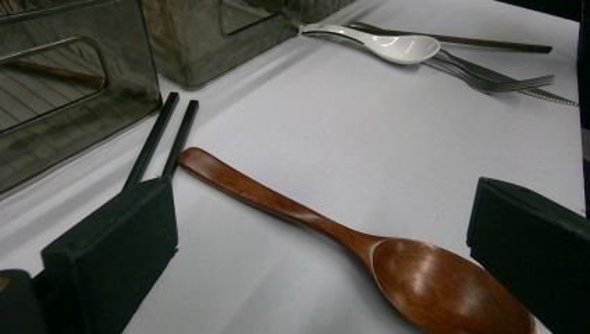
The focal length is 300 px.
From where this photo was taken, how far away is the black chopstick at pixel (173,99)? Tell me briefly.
Close to 21.2 centimetres.
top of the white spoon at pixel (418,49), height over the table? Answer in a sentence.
It reaches 2.1 centimetres.
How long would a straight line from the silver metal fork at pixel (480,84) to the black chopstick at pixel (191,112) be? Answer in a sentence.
It's about 25.2 centimetres.
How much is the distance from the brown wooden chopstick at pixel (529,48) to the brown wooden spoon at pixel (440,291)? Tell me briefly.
About 34.8 centimetres.
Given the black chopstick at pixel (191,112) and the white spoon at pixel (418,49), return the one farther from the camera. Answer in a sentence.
The white spoon is further.
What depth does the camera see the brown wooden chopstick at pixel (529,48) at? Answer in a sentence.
It's roughly 34.0 centimetres from the lens.
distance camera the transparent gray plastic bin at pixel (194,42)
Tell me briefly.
Looks like 20.3 centimetres.
